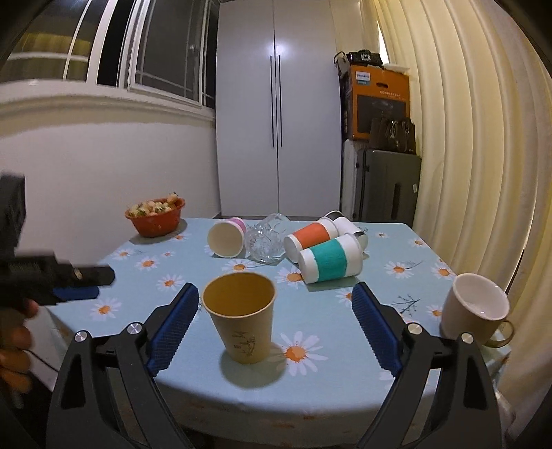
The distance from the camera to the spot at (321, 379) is 174 mm.
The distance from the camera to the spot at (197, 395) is 157 mm.
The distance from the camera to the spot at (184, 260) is 409 mm.
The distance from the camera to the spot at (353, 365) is 185 mm.
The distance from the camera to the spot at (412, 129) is 996 mm.
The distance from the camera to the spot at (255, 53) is 1274 mm.
